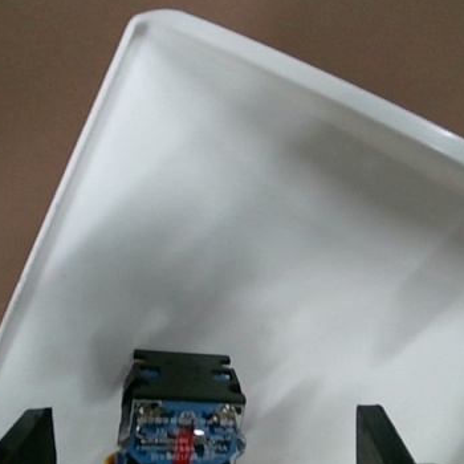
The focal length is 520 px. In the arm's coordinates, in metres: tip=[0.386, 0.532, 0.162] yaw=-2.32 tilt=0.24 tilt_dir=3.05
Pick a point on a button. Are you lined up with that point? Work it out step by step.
Button: pixel (182, 439)
Where the gripper would land: (205, 415)
Gap right in the image ≈ -0.008 m
Gap up in the image ≈ 0.007 m (measured parallel to the ground, though from here the point appears below the landing spot)
Image right, in the arm's axes = (cos(yaw), sin(yaw)) = (cos(-2.32), sin(-2.32)) = (-0.681, -0.732)
Image up, in the arm's axes = (-sin(yaw), cos(yaw)) = (0.732, -0.681)
Move = gap right · image right + gap up · image up = -0.008 · (-0.681, -0.732) + 0.007 · (0.732, -0.681) = (0.011, 0.001) m
Target = tip + move = (0.386, 0.532) + (0.011, 0.001) = (0.397, 0.533) m
Distance to move = √(0.011² + 0.001²) = 0.011 m
Lined up (within 0.02 m)? 0.011 < 0.02, so yes
